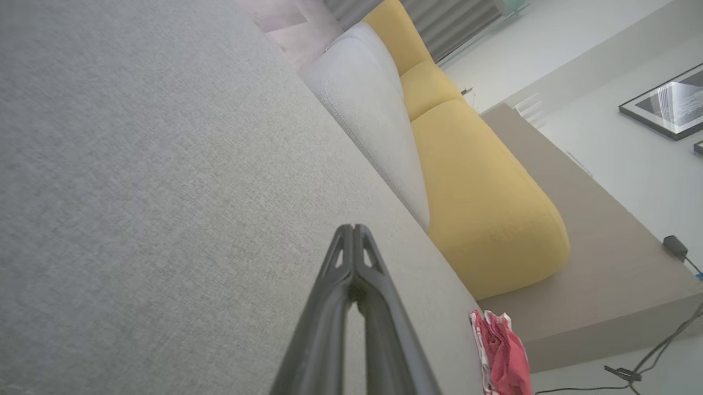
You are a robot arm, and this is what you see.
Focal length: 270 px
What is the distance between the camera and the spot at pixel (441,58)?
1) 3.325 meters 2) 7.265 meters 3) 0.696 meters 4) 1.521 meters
1
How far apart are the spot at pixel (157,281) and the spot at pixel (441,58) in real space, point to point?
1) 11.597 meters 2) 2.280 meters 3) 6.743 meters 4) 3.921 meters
4
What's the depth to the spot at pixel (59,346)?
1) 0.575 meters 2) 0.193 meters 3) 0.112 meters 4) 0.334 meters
3
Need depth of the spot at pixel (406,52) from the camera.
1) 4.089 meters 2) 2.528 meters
2
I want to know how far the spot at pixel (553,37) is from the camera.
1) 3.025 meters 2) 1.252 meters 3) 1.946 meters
3
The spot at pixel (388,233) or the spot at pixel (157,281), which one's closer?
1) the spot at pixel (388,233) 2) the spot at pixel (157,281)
2
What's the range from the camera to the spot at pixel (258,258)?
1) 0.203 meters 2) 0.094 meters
1
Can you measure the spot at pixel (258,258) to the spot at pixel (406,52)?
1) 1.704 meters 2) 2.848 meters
2
